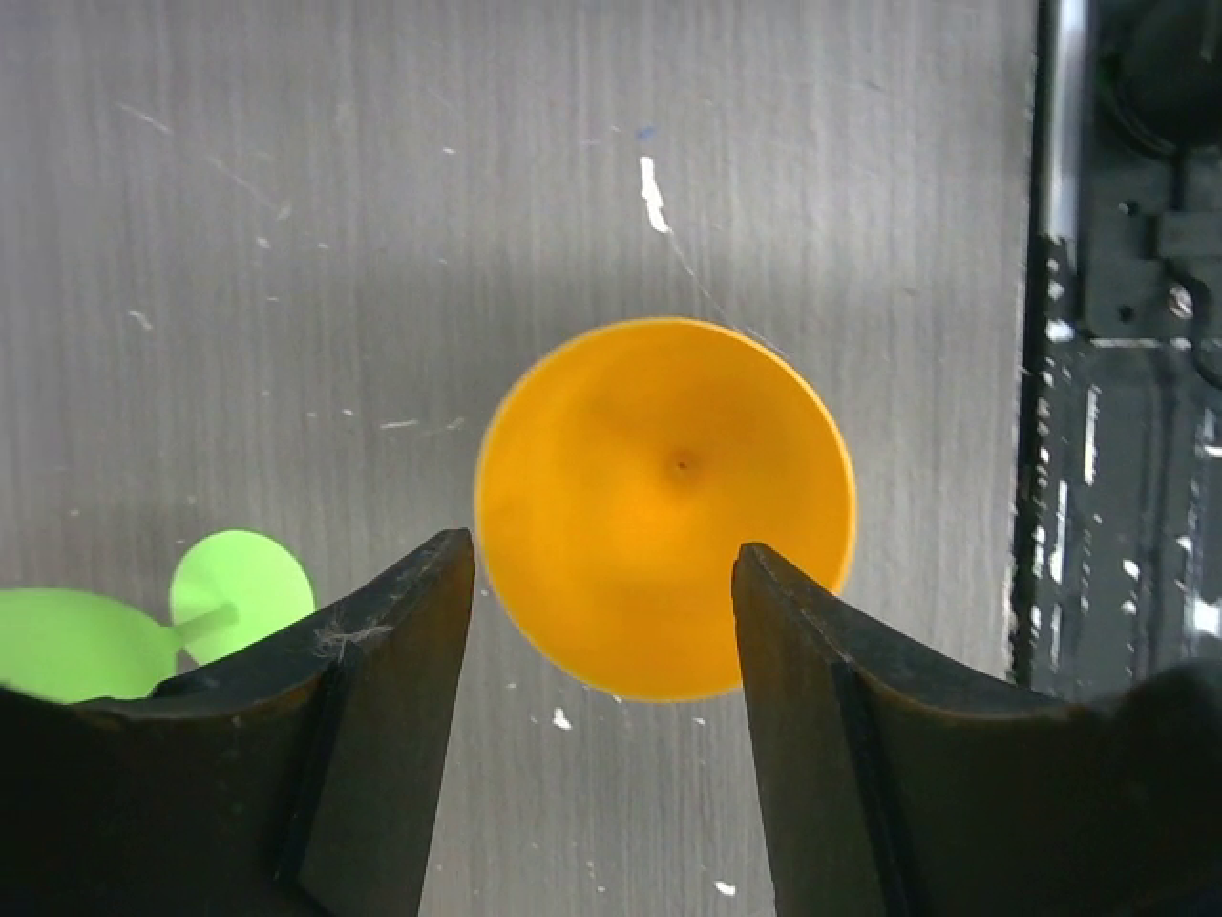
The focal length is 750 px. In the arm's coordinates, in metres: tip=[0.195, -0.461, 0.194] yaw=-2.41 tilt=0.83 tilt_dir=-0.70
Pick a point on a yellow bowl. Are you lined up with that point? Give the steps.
Yellow bowl: pixel (659, 444)
Spot straight below the gripper: (640, 505)
Gap right in the image: about 0.005 m
Gap up in the image: about 0.018 m
Image right, in the arm's axes = (cos(yaw), sin(yaw)) = (cos(-2.41), sin(-2.41)) = (-0.744, -0.668)
Image up, in the arm's axes = (-sin(yaw), cos(yaw)) = (0.668, -0.744)
Move = gap right * image right + gap up * image up = 0.005 * (-0.744, -0.668) + 0.018 * (0.668, -0.744) = (0.008, -0.017) m
Goal = tip + move = (0.195, -0.461) + (0.008, -0.017) = (0.203, -0.478) m
Length of the move = sqrt(0.008^2 + (-0.017)^2) = 0.019 m
Lined up (within 0.02 m)? 0.019 < 0.02, so yes
